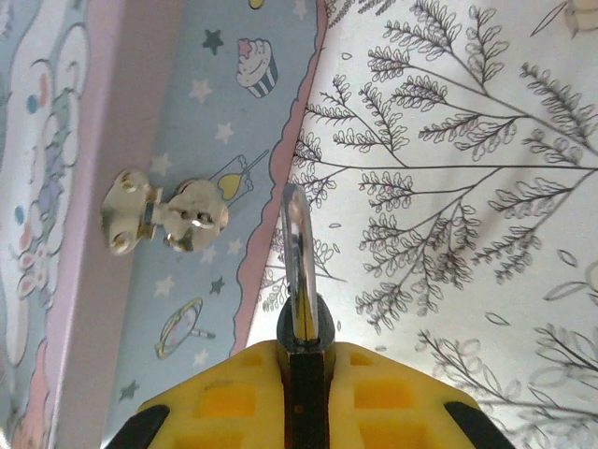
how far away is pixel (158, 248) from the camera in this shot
10.7cm.
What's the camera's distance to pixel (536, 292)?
9.5cm.
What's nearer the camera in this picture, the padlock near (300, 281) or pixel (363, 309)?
The padlock near (300, 281).
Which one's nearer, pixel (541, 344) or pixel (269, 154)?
Pixel (541, 344).
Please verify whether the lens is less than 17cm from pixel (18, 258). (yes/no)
Yes.
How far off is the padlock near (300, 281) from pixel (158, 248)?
4.7cm.
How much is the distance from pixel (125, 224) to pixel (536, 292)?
10.9cm.
